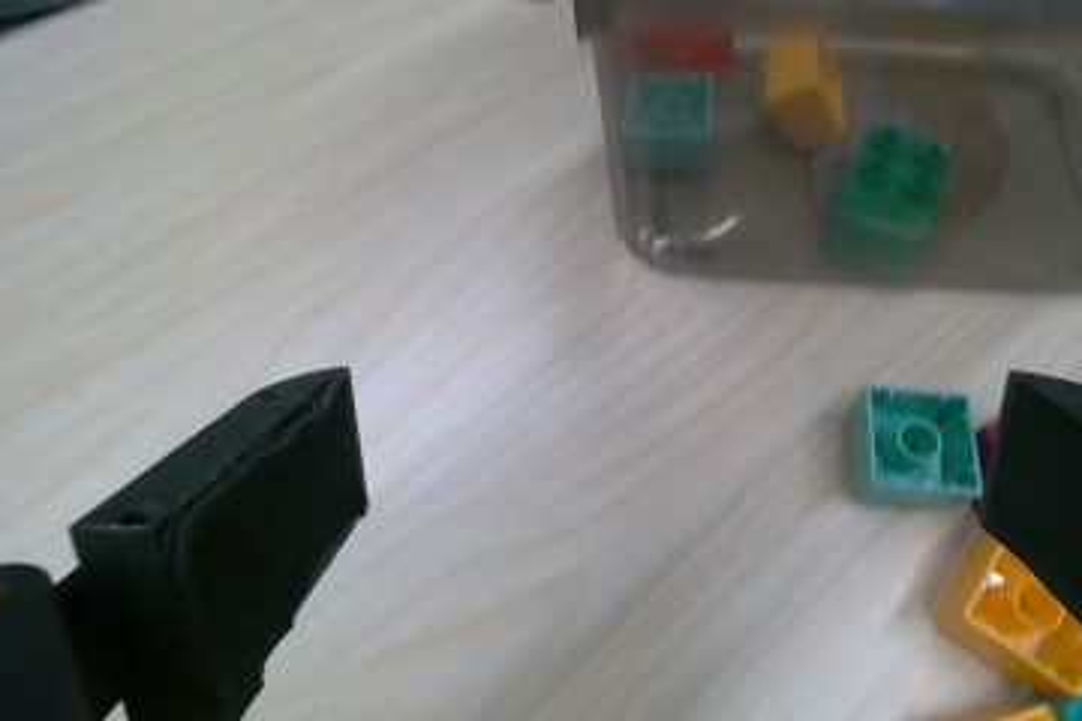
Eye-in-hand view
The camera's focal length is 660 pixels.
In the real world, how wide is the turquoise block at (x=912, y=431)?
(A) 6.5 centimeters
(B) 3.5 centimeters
B
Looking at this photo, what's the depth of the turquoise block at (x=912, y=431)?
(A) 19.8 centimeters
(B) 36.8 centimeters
A
